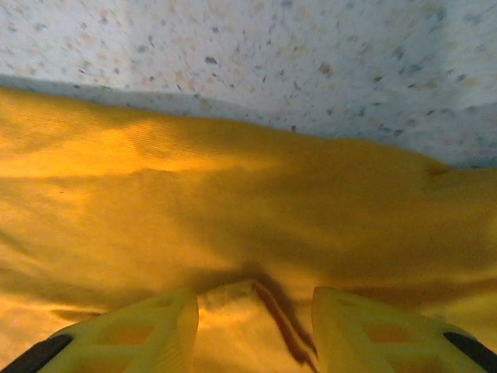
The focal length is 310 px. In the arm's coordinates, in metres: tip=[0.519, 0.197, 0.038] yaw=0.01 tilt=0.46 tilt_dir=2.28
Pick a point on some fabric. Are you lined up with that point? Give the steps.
Fabric: pixel (128, 205)
Spot straight below the gripper: (265, 284)
Gap right in the picture ≈ -0.058 m
Gap up in the picture ≈ 0.025 m
Picture right, in the arm's axes = (cos(yaw), sin(yaw)) = (cos(0.01), sin(0.01)) = (1.000, 0.010)
Picture up, in the arm's axes = (-sin(yaw), cos(yaw)) = (-0.010, 1.000)
Move = gap right × picture right + gap up × picture up = -0.058 × (1.000, 0.010) + 0.025 × (-0.010, 1.000) = (-0.058, 0.024) m
New position = tip + move = (0.519, 0.197) + (-0.058, 0.024) = (0.461, 0.221) m
Length of the move = √((-0.058)² + 0.024²) = 0.063 m
Lined up (within 0.02 m)? 0.063 ≥ 0.02, so no
